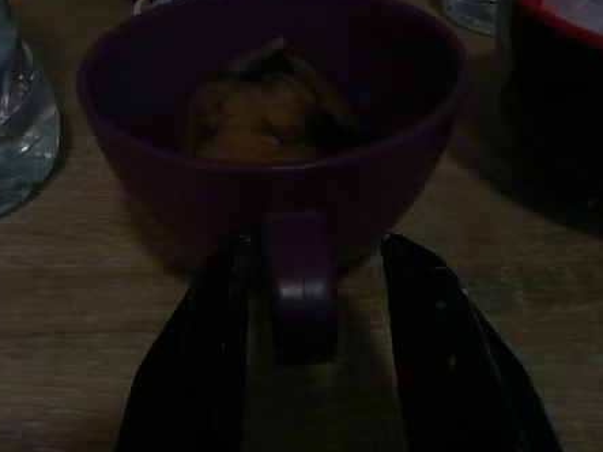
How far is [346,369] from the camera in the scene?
0.138 meters

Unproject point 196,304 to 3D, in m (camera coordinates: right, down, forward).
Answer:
(-0.016, 0.012, 0.085)

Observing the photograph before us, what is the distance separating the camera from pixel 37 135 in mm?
188

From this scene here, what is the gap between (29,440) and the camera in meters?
0.129

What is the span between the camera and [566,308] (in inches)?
5.94

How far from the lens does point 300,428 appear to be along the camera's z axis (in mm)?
128

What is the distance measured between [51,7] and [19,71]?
16.4 cm

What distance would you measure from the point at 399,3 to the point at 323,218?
8.3cm

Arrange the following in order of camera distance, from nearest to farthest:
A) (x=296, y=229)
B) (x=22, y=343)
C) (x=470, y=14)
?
(x=296, y=229)
(x=22, y=343)
(x=470, y=14)

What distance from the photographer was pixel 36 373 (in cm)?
14.2

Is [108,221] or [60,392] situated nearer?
[60,392]

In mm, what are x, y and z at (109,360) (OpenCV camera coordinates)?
(-50, 35, 144)

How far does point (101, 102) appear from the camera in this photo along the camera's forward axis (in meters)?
0.139

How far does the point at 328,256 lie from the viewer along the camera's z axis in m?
0.106

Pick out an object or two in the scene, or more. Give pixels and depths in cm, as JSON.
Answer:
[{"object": "brown food", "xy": [264, 113], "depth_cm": 15.8}]

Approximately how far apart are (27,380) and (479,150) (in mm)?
164

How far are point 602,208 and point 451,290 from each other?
0.359 feet

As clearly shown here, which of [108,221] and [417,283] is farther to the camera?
[108,221]
